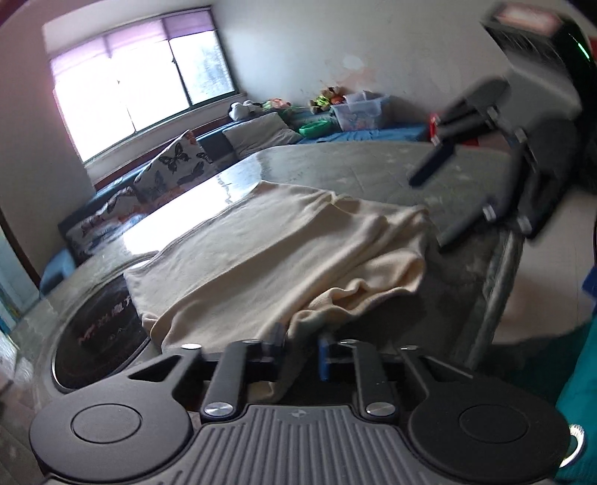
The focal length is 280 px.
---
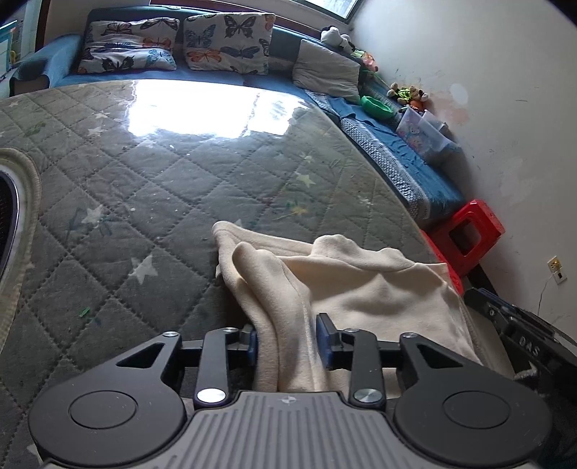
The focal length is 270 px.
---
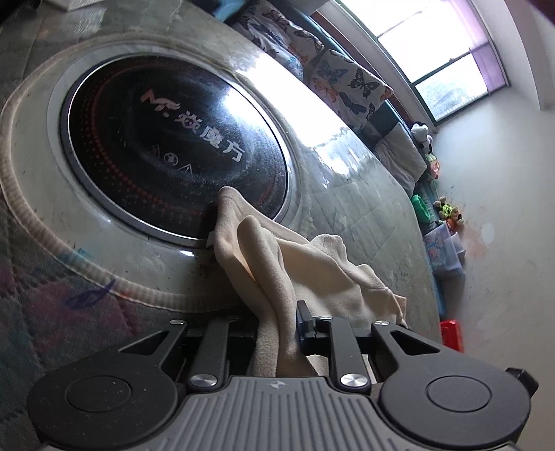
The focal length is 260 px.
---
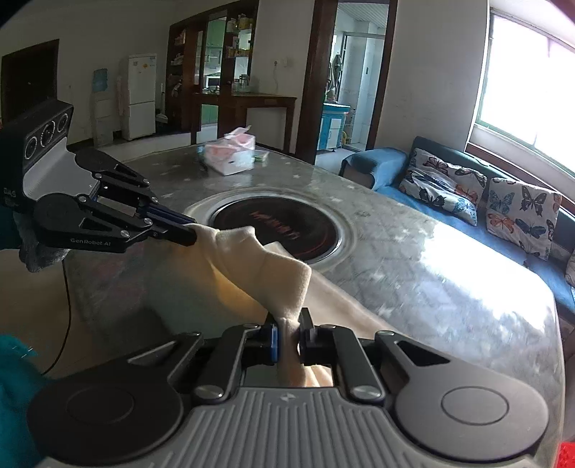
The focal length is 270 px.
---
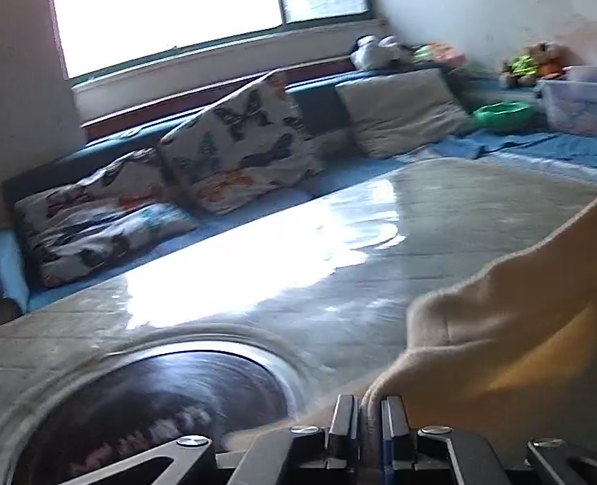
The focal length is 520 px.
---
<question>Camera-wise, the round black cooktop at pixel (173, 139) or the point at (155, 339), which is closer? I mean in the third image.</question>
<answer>point at (155, 339)</answer>
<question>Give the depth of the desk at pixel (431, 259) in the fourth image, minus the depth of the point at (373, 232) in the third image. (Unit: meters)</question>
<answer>0.068</answer>
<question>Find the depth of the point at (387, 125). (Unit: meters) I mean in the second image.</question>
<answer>1.772</answer>
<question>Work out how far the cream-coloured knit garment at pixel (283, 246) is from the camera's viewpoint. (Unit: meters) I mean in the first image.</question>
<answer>0.262</answer>
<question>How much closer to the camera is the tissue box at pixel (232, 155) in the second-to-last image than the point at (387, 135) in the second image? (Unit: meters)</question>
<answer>0.977</answer>
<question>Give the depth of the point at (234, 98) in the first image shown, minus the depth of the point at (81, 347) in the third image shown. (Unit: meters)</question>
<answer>2.737</answer>
